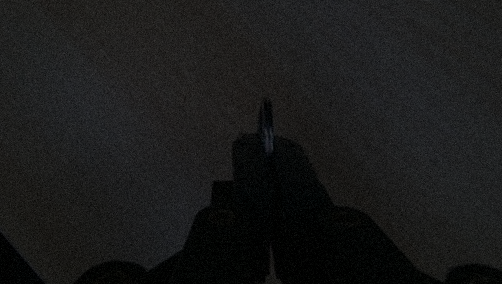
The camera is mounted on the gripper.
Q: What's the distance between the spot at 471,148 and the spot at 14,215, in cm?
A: 22.0cm
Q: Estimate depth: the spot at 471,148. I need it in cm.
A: 15.8cm
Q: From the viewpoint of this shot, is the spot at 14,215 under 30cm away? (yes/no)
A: yes
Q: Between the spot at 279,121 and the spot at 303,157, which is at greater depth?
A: the spot at 279,121
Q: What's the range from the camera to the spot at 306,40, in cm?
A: 16.1cm
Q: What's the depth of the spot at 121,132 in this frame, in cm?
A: 16.3cm
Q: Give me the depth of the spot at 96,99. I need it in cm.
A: 16.3cm
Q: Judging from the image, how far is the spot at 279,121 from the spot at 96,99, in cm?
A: 8.9cm
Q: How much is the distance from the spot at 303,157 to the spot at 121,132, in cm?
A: 10.2cm
